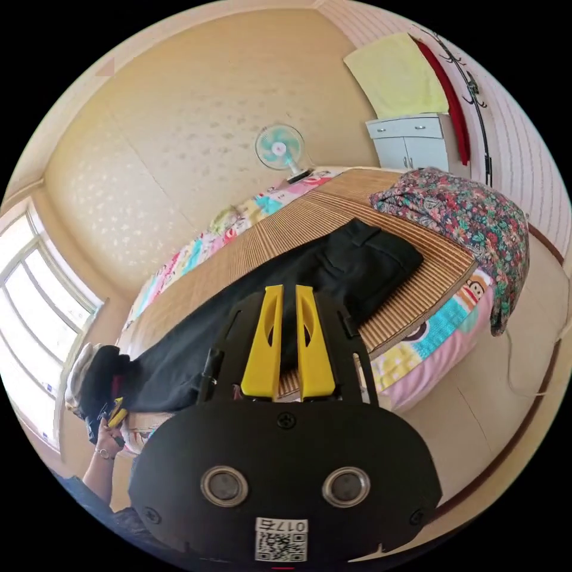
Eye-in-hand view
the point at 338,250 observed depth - 31.7 centimetres
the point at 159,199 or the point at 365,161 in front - the point at 159,199
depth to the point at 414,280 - 22.9 centimetres
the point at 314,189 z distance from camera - 74.6 centimetres
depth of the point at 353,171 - 68.1 centimetres
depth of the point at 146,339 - 58.9 centimetres
